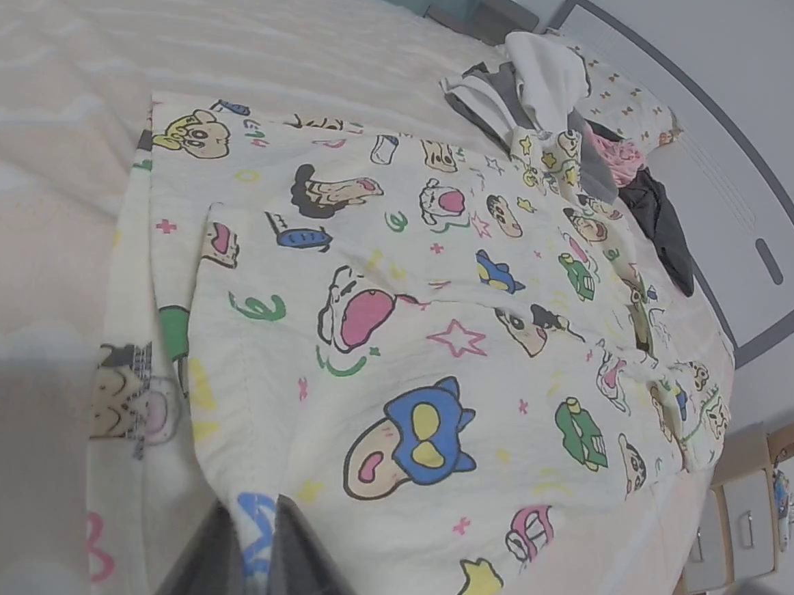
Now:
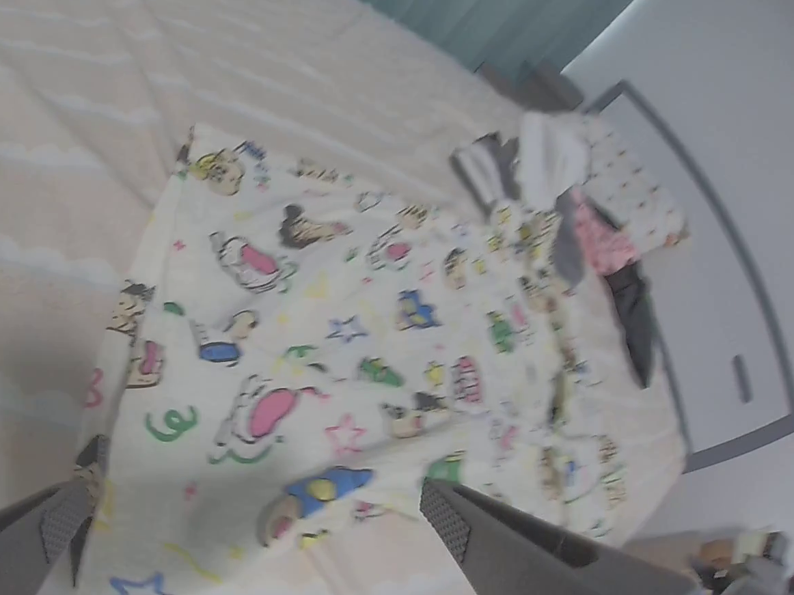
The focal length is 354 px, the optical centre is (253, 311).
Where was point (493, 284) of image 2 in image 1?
[548, 223]
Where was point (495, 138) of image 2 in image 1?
[483, 68]
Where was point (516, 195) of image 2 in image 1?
[528, 122]
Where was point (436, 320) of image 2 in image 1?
[516, 281]
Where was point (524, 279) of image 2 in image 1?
[568, 210]
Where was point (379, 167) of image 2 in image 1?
[386, 116]
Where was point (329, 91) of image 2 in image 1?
[298, 48]
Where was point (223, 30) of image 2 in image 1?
[160, 9]
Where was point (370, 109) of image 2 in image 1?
[349, 60]
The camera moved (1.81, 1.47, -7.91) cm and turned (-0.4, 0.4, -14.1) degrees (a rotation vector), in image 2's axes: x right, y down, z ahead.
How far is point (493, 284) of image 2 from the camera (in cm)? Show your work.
Match in image 1: (548, 223)
Lens distortion: too large to triangulate
Estimated depth ≈ 35.0 cm
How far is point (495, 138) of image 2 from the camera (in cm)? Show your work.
Match in image 1: (483, 68)
Lens distortion: too large to triangulate
Estimated depth ≈ 50.9 cm
